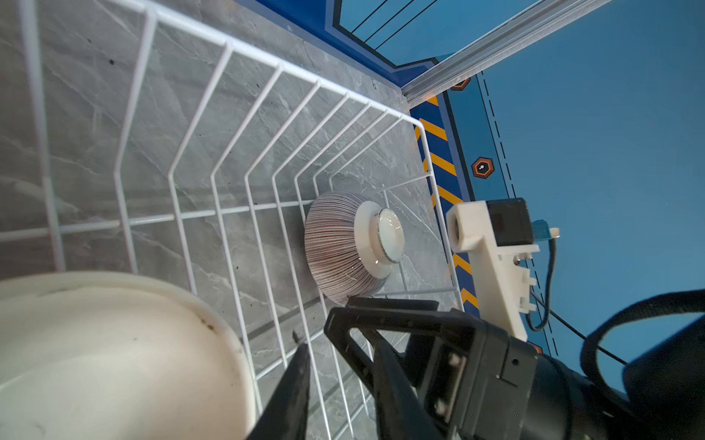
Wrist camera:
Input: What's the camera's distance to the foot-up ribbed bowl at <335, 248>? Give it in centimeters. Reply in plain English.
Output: The foot-up ribbed bowl at <335, 248> has a depth from the camera of 21.0 cm.
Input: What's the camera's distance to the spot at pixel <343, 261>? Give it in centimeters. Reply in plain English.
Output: The spot at pixel <343, 261> has a depth from the camera of 21.0 cm.
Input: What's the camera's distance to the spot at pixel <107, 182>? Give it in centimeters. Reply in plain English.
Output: The spot at pixel <107, 182> has a depth from the camera of 15.0 cm.
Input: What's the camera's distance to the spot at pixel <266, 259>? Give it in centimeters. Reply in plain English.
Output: The spot at pixel <266, 259> has a depth from the camera of 22.0 cm.
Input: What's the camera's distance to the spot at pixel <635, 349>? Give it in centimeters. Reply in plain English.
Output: The spot at pixel <635, 349> has a depth from the camera of 44.5 cm.
